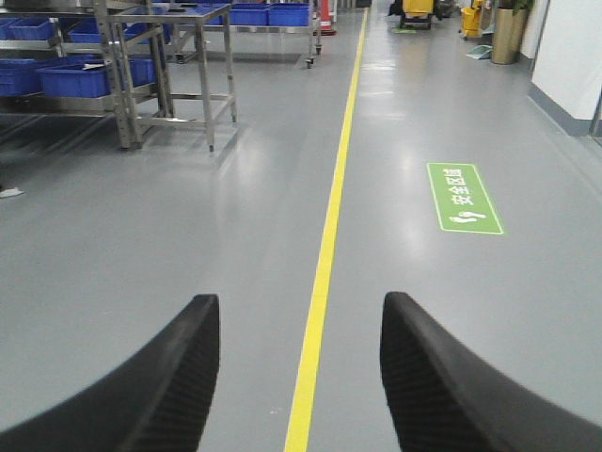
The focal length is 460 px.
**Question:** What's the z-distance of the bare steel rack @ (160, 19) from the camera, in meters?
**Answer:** 2.59 meters

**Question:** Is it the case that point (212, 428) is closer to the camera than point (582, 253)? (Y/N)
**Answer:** Y

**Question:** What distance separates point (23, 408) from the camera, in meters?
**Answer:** 1.30 meters

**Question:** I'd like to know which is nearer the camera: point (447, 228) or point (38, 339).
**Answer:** point (38, 339)

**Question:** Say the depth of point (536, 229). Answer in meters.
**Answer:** 2.10 meters

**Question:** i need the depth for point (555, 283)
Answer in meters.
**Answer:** 1.77 meters

